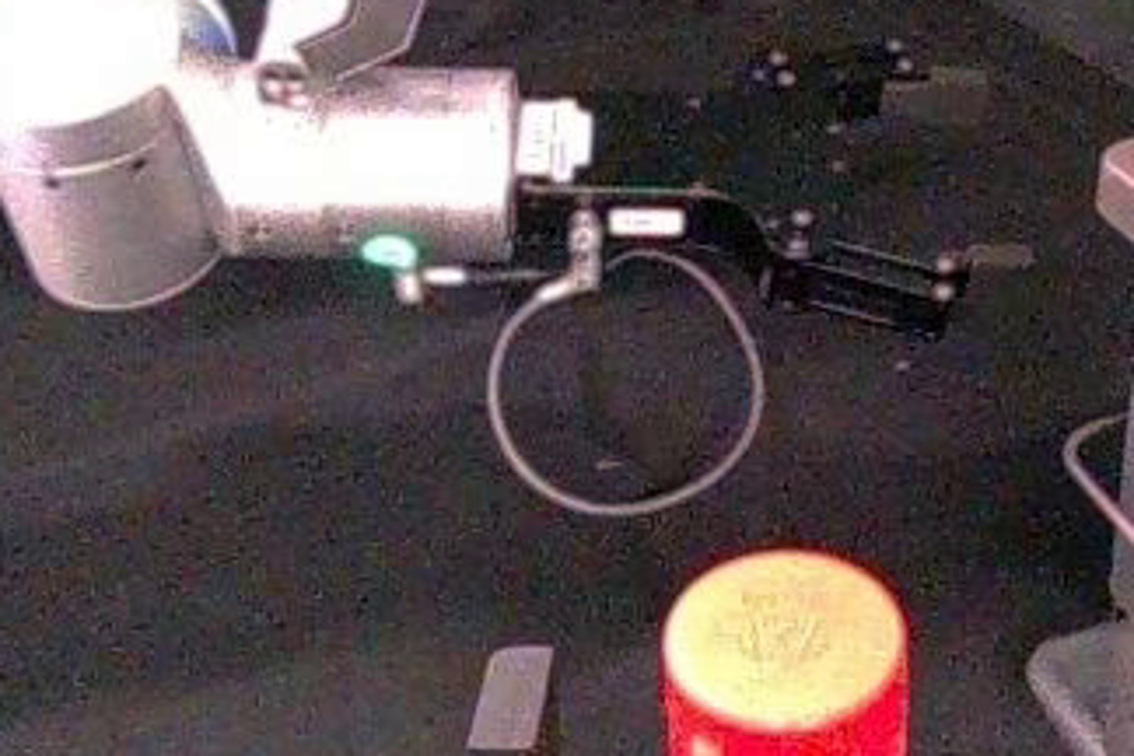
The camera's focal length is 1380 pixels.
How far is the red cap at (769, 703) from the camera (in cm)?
15.7
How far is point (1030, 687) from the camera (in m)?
0.374
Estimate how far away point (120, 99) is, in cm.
35.7
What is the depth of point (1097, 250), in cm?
59.1
